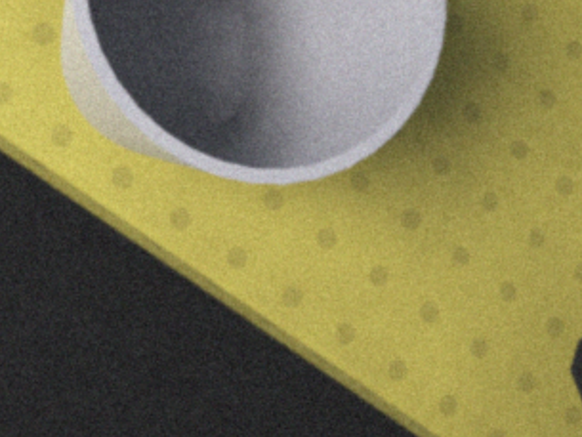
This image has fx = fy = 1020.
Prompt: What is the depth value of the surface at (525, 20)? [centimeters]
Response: 33.5

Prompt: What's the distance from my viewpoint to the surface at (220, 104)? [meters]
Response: 0.290

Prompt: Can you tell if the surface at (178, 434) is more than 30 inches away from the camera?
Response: yes

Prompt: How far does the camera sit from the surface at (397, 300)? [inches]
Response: 12.4

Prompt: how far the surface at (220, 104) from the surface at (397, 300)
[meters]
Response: 0.082

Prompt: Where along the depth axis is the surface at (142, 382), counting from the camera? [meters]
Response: 1.240

